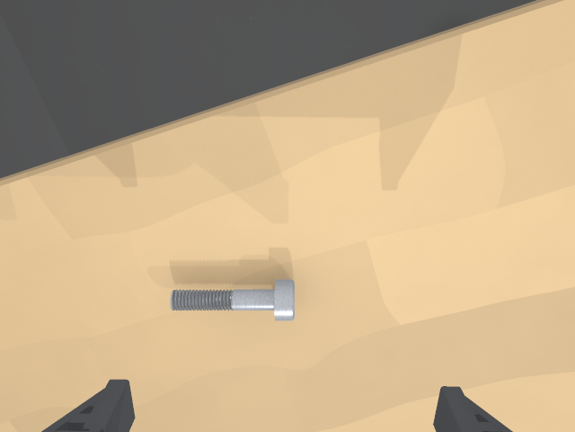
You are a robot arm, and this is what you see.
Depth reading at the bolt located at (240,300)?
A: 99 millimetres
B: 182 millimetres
B

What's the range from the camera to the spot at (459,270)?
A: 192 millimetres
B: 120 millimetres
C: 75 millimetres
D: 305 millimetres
A

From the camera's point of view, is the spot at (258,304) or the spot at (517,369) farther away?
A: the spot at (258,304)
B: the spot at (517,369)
B

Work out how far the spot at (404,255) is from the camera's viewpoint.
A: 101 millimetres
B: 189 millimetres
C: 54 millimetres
B

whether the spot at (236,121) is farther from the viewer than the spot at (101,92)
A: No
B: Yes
A

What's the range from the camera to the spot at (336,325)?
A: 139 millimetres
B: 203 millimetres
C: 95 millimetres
B

